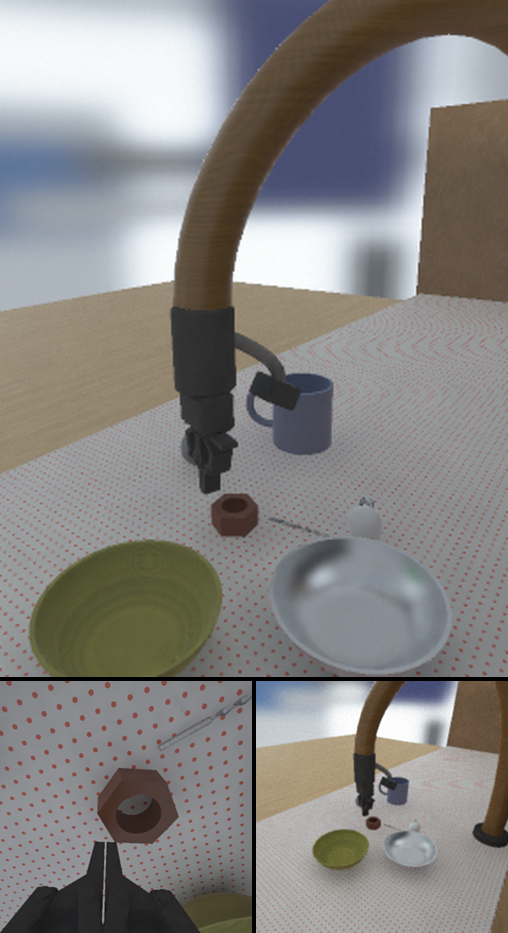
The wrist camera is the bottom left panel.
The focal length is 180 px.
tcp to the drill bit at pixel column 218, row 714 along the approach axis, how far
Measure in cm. 3.1 cm
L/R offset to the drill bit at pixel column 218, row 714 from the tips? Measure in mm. Right: 56 mm
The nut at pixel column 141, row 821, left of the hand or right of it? Right
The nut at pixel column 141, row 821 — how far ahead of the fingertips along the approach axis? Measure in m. 0.023 m
